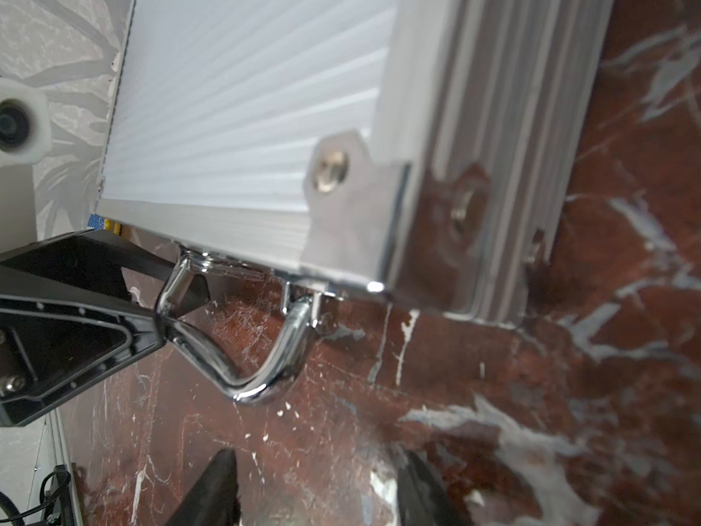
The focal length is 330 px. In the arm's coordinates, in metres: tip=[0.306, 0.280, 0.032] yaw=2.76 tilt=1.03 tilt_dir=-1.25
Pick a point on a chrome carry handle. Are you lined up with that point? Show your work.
Chrome carry handle: pixel (275, 376)
Going straight down, the gripper lands at: (364, 451)
Error right in the image ≈ -0.010 m
Error up in the image ≈ 0.023 m
Image right, in the arm's axes = (cos(yaw), sin(yaw)) = (cos(2.76), sin(2.76)) = (-0.928, 0.372)
Image up, in the arm's axes = (-sin(yaw), cos(yaw)) = (-0.372, -0.928)
Move = error right · image right + error up · image up = -0.010 · (-0.928, 0.372) + 0.023 · (-0.372, -0.928) = (0.001, -0.025) m
Target = tip + move = (0.306, 0.280) + (0.001, -0.025) = (0.307, 0.255) m
Length of the move = √(0.001² + (-0.025)²) = 0.025 m
Lined up (within 0.02 m)? 0.025 ≥ 0.02, so no
